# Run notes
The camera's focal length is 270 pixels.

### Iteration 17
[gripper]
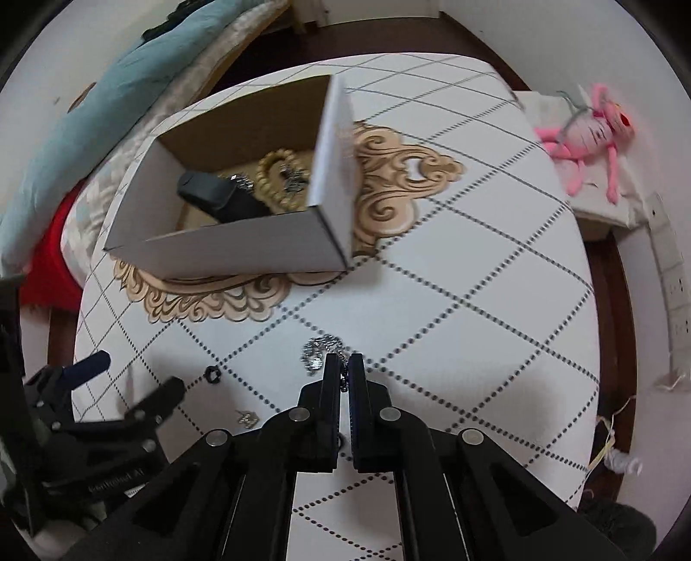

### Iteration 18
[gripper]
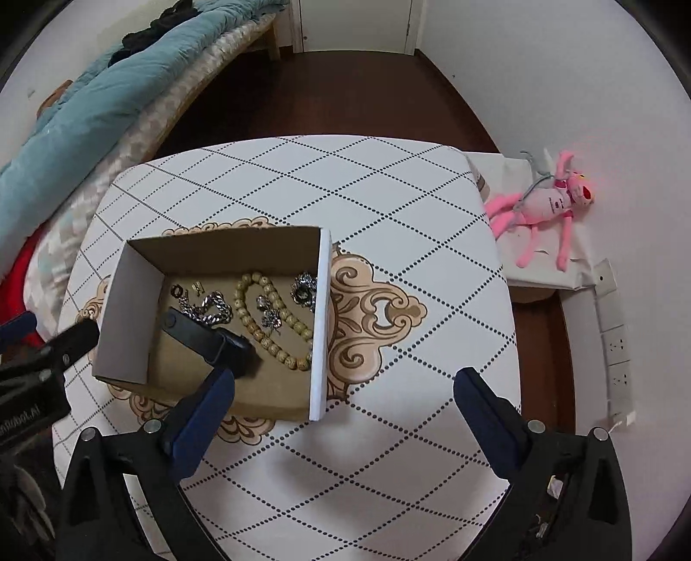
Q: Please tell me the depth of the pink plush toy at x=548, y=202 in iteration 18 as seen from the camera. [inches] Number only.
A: 19.4
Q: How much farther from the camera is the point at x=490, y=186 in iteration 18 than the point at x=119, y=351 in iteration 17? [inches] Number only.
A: 15.6
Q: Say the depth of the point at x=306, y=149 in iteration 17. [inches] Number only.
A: 7.9
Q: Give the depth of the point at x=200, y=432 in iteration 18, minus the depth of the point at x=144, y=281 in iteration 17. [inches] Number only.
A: -5.2
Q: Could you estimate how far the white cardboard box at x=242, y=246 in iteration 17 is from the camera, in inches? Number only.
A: 5.3
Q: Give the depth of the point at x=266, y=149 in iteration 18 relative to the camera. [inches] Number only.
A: 11.6
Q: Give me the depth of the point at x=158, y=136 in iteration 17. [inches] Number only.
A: 6.5
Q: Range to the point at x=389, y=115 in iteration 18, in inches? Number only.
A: 39.8
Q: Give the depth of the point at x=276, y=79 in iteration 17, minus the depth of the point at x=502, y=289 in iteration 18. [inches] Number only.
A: 1.5
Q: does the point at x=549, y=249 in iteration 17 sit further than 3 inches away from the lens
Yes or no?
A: Yes.
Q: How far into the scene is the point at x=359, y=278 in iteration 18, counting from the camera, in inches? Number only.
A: 9.1
